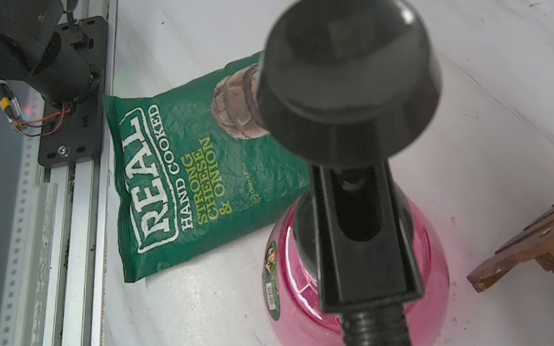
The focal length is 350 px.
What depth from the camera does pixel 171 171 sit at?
1.232 feet

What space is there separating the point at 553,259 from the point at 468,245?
149 mm

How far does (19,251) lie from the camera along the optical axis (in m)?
0.43

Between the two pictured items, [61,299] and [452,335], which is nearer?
[452,335]

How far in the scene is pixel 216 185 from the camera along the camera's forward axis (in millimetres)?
352

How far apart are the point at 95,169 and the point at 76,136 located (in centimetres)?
4.3

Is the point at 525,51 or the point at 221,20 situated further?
the point at 221,20

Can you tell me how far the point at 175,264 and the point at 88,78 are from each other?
24.8 cm

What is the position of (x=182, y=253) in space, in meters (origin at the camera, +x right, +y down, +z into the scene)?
(-0.091, 0.075, 0.365)

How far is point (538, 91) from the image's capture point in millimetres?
366

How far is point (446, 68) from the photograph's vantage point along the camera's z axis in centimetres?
40.0

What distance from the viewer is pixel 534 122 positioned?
1.161ft

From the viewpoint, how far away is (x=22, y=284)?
0.41 m

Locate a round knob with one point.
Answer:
[347, 80]

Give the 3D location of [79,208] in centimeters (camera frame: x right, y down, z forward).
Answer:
(-21.7, 3.8, 43.0)

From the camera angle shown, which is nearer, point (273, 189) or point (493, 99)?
point (273, 189)

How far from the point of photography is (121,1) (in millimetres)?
540

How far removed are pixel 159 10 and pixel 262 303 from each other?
400 mm
